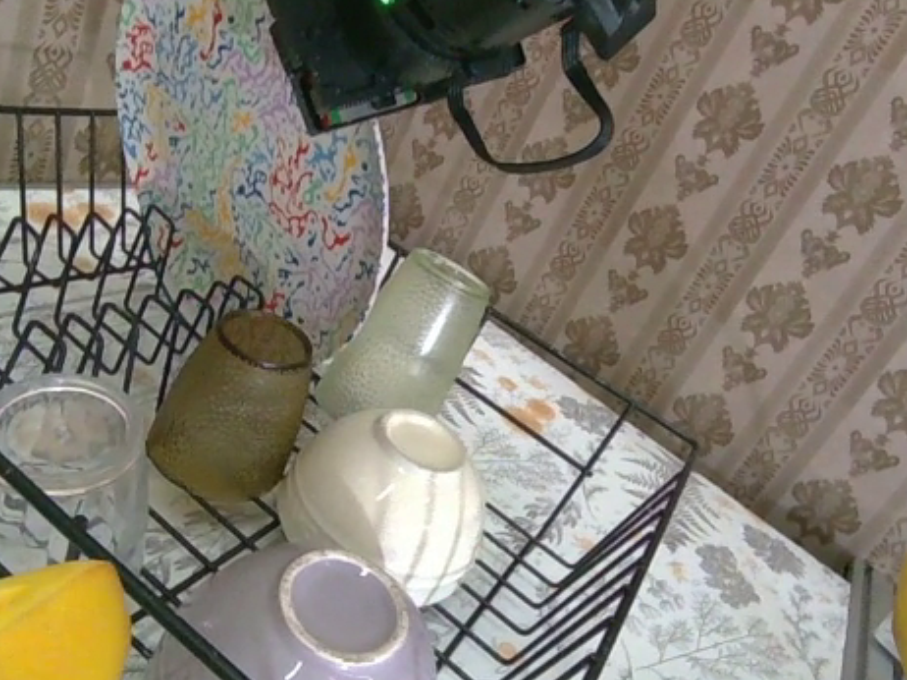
1. To set a sponge in the same half of the image as the part of the black dish rack seen at [10, 287], should the robot put it in the left or right half?
left
2. To push the black dish rack seen at [10, 287] off the farther of the photo's left and right edges, which side of it do I poke, left or right?
left
3. After a top-bottom mirror of this image, would the amber cup sit in the left or right half?
left
4. Where should a highlight box go to cover the amber cup, left or right?
left
